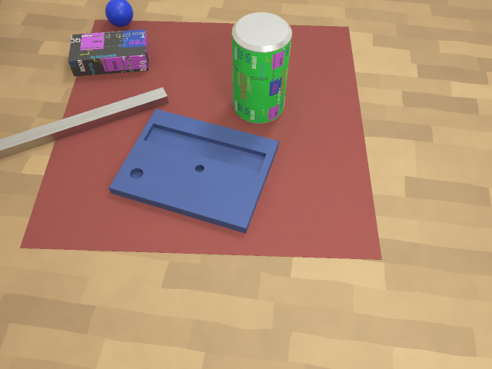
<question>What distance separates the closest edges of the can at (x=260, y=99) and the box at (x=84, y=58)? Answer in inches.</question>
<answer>5.1 inches.</answer>
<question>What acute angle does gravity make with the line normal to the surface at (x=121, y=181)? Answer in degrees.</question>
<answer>0 degrees.</answer>
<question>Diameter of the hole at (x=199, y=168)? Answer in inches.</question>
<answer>0.4 inches.</answer>
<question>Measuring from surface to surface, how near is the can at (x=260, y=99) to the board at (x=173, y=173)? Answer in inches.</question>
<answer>0.9 inches.</answer>
